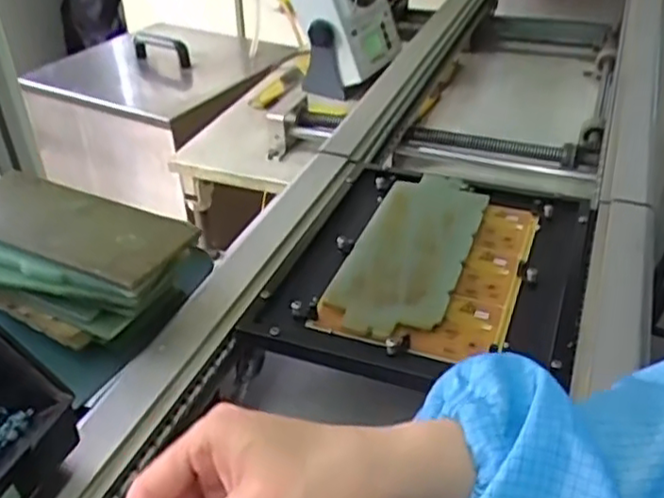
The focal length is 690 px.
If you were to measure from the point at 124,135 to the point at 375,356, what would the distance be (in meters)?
0.924

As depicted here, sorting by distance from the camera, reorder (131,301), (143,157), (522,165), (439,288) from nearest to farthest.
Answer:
(131,301) < (439,288) < (522,165) < (143,157)

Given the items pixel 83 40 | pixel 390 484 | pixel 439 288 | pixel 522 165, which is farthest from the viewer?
pixel 83 40

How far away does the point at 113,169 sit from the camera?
1288 mm

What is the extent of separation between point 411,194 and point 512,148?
32.0cm

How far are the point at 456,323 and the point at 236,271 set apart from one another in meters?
0.171

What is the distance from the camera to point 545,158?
0.873 m

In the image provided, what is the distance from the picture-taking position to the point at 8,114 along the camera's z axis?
618 mm

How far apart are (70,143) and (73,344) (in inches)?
35.78

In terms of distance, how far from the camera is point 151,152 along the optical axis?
1272mm

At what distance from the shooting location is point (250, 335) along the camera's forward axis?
506 mm

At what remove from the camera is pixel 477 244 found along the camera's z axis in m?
0.594

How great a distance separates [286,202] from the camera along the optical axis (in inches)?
22.83

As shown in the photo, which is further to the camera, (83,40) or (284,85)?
(83,40)

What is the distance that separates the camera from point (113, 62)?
1435 millimetres

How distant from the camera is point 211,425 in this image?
0.303 metres

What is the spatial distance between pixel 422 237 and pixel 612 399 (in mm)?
269

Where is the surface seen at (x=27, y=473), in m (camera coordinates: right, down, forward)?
(-0.161, 0.118, 0.362)

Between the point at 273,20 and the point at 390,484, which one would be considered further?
the point at 273,20

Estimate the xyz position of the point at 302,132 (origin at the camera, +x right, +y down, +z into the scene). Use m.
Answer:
(-0.042, -0.165, 0.970)

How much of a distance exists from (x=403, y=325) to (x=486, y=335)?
6.0 centimetres

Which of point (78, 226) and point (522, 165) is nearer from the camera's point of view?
point (78, 226)

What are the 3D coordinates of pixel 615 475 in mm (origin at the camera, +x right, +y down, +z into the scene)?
(125, 100, 303)
